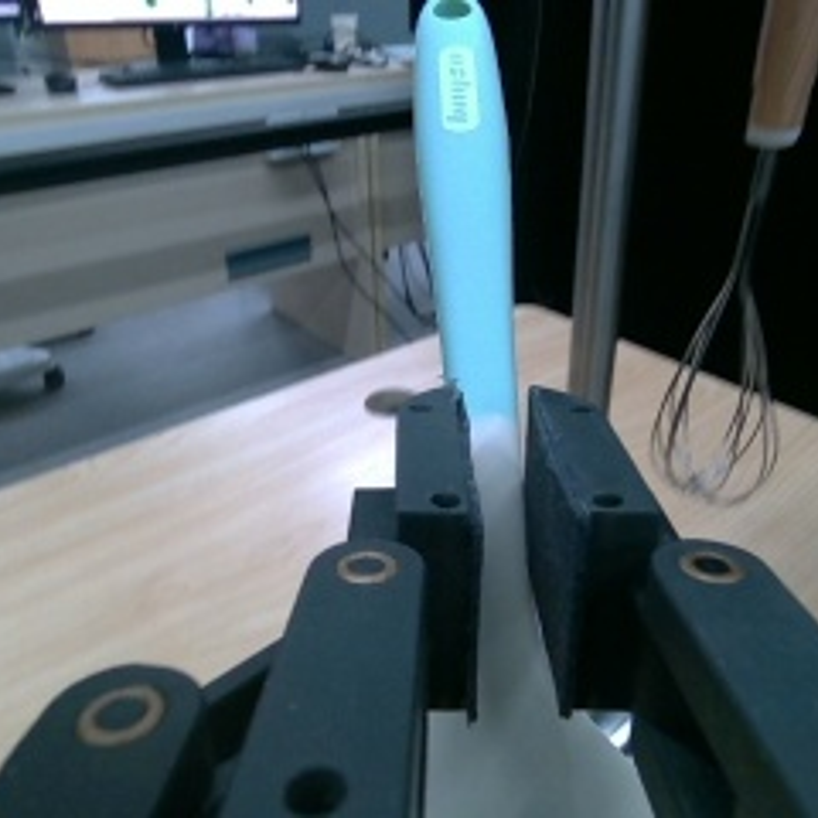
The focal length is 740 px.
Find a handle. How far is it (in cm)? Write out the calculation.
Pixel: (789, 69)
Endpoints: (757, 67), (814, 78)
Size in the image = √((814 − 757)² + (78 − 67)²) = 58 px
Physical size ≈ 1.7 cm
Distance from the camera = focal length × physical size / size in the image = 740 × 1.7 / 58 = 21.7 cm
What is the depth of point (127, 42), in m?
1.851
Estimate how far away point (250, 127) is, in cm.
125.5
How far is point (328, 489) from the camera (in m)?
0.542
